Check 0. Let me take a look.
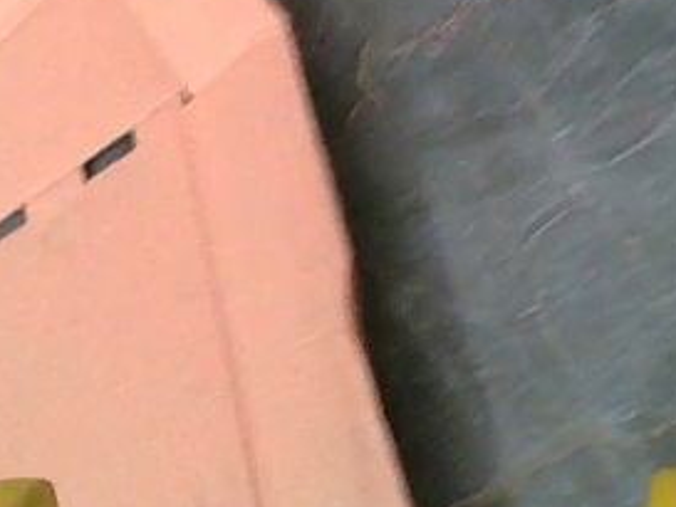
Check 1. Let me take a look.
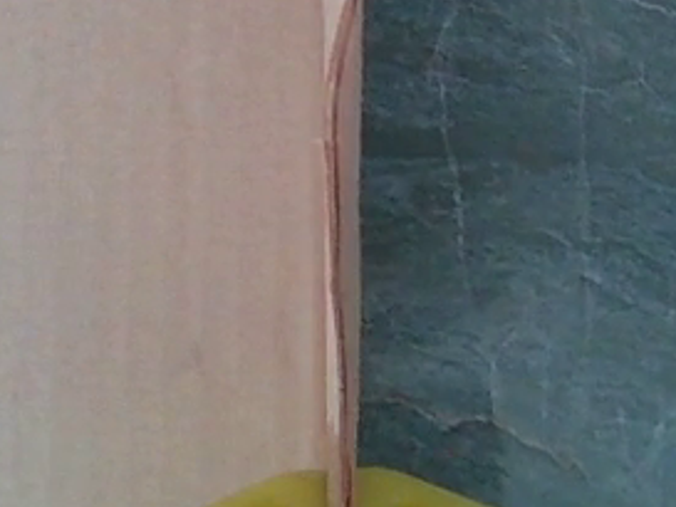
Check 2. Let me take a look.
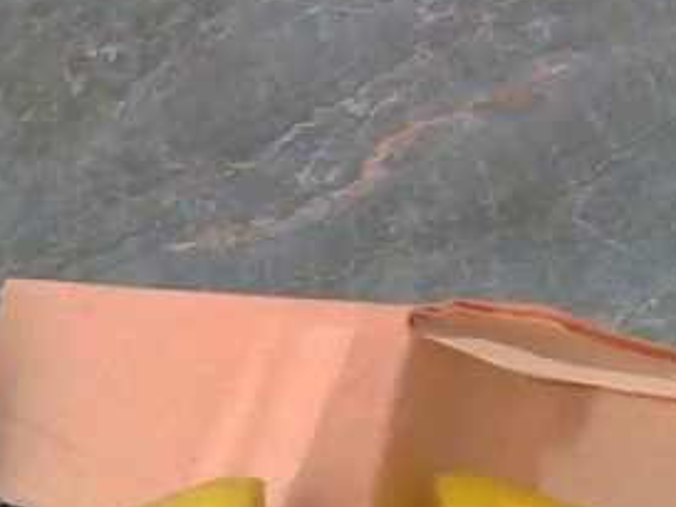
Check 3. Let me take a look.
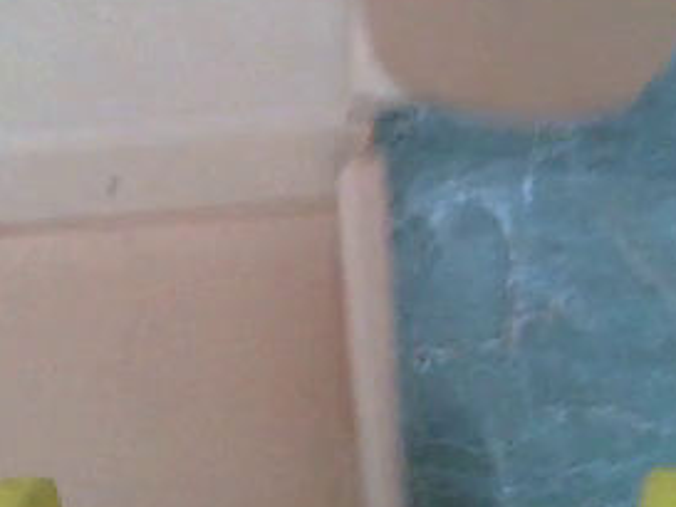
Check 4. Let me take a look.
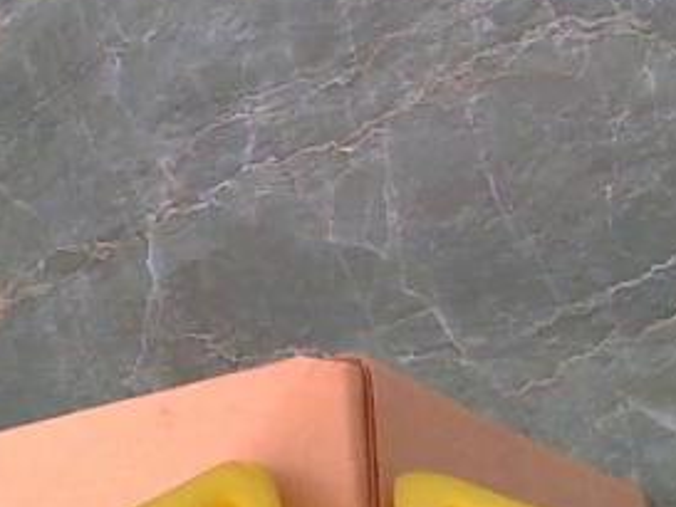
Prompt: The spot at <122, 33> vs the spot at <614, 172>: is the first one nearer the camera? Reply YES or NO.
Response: NO.

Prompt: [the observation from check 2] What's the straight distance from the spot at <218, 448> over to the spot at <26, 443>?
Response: It's about 7.3 centimetres.

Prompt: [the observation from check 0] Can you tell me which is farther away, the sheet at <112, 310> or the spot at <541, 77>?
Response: The sheet at <112, 310>, I'd say.

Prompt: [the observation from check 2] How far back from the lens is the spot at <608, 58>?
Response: I'd say 35.7 centimetres.

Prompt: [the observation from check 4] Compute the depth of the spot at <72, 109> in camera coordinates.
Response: I'd estimate 28.7 centimetres.

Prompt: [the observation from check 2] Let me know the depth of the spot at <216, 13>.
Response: Depth: 45.1 centimetres.

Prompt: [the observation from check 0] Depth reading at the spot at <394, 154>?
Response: Its depth is about 15.3 centimetres.

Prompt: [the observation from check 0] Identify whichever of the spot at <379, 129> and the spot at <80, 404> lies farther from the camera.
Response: I'd go with the spot at <80, 404>.

